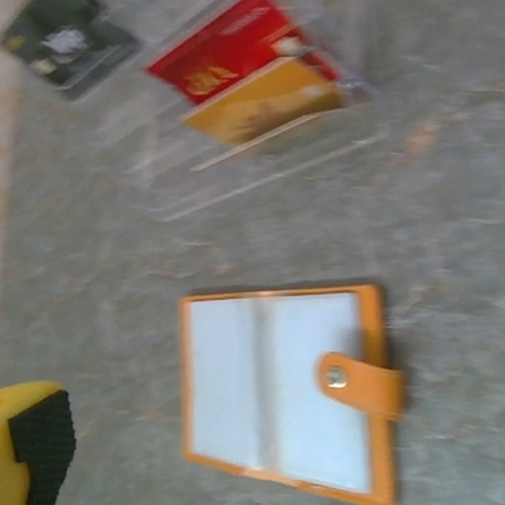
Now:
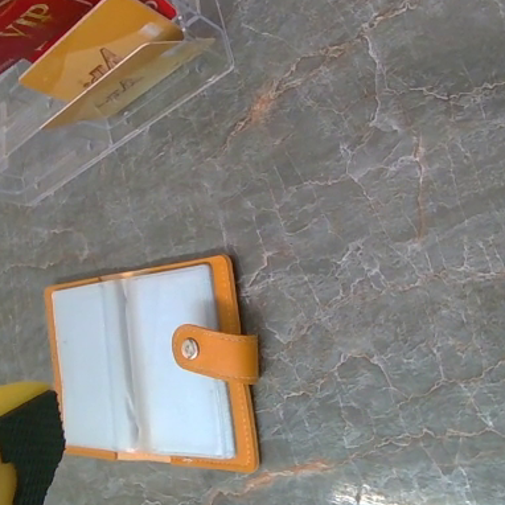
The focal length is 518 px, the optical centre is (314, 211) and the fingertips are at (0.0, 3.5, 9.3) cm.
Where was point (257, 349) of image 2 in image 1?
[402, 385]
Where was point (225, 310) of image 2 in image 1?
[372, 341]
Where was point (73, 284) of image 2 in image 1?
[210, 297]
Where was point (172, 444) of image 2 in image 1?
[303, 469]
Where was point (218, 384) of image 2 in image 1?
[360, 416]
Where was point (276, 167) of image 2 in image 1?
[435, 201]
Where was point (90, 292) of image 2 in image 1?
[227, 307]
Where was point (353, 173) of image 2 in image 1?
out of view
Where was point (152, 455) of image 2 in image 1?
[279, 477]
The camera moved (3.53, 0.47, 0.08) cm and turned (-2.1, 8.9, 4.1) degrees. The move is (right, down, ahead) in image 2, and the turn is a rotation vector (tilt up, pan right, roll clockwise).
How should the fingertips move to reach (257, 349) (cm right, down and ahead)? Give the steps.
Match in image 1: (402, 385)
Lens distortion: small
Without the rotation = (402, 385) rotated by (2.1, -8.9, -4.1) degrees = (331, 358)
Shift in x = 331 − 257 = 74 px
Pixels from centre = 331 − 314 = 17 px
Depth = (focal length × move right − pixels from centre × move ahead) ÷ shift = (518 × 3.53 − 17 × 0.08) ÷ 74 = (1828.54 − 1.36) ÷ 74 = 1827.18 ÷ 74 = 24.7 cm
Right of the camera = (x − centre x) × depth ÷ focal length = (257 − 314) × 24.7 ÷ 518 = -2.7 cm
Down from the camera = (y − centre y) × depth ÷ focal length = (349 − 211) × 24.7 ÷ 518 = 6.6 cm
From the fingertips = (right, down, depth) − fingertips = (-2.7, 6.6, 24.7) − (0.0, 3.5, 9.3) = (-2.7, 3.1, 15.4) cm
Would closing now pinch that exact spot? no
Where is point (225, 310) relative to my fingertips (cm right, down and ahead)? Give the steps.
Match in image 1: (372, 341)
Lens distortion: small
Without the rotation = (372, 341) rotated by (2.1, -8.9, -4.1) degrees = (300, 319)
Shift in x = 300 − 225 = 75 px
Pixels from centre = 300 − 314 = -14 px
Depth = (focal length × move right − pixels from centre × move ahead) ÷ shift = (518 × 3.53 − (-14) × 0.08) ÷ 75 = (1828.54 − (-1.12)) ÷ 75 = 1829.66 ÷ 75 = 24.4 cm
Right of the camera = (x − centre x) × depth ÷ focal length = (225 − 314) × 24.4 ÷ 518 = -4.2 cm
Down from the camera = (y − centre y) × depth ÷ focal length = (310 − 211) × 24.4 ÷ 518 = 4.7 cm
From the fingertips = (right, down, depth) − fingertips = (-4.2, 4.7, 24.4) − (0.0, 3.5, 9.3) = (-4.2, 1.2, 15.1) cm
Would closing now pinch that exact spot? no
